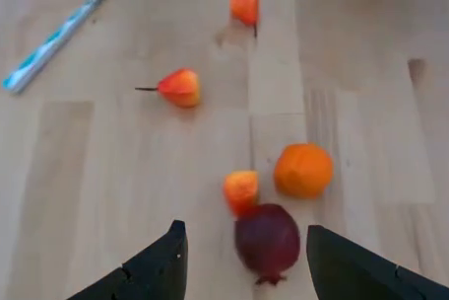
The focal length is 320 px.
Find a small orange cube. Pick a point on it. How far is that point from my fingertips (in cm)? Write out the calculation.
Where the fingertips would meet: at (245, 236), depth ≈ 11.0 cm
Small orange cube: at (241, 187), depth ≈ 22.5 cm
Ahead = object depth − fingertip depth = 22.5 − 11.0 = 11.5 cm
Right of the fingertips ≈ 0.8 cm
Down from the fingertips ≈ -1.4 cm
Total distance = √(ahead² + right² + down²) = √(11.5² + 0.8² + (-1.4)²) = 11.6 cm
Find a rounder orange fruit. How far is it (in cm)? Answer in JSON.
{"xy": [302, 170], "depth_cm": 21.6}
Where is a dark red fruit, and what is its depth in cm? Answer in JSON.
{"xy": [268, 242], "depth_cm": 19.5}
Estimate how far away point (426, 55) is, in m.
0.279
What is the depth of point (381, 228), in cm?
23.4
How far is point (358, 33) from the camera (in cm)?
29.1
